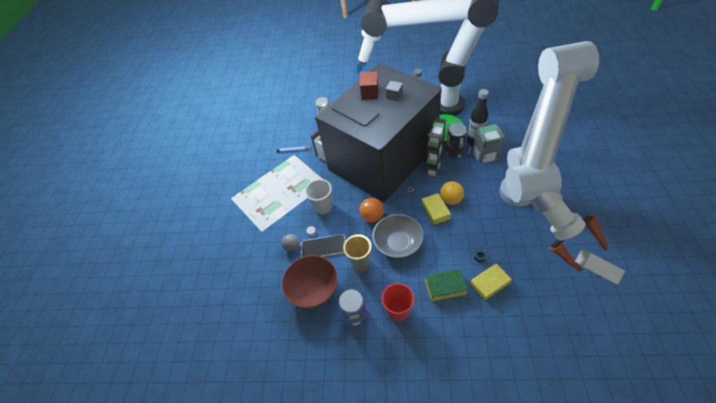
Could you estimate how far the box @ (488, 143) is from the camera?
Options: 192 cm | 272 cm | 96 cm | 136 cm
136 cm
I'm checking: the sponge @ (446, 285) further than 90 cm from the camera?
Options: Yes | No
Yes
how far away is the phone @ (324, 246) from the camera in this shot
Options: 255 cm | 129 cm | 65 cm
129 cm
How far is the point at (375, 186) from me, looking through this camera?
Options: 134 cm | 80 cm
134 cm
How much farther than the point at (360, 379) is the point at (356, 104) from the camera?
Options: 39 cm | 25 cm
25 cm
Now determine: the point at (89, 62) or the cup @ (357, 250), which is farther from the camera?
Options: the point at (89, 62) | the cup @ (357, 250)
the point at (89, 62)
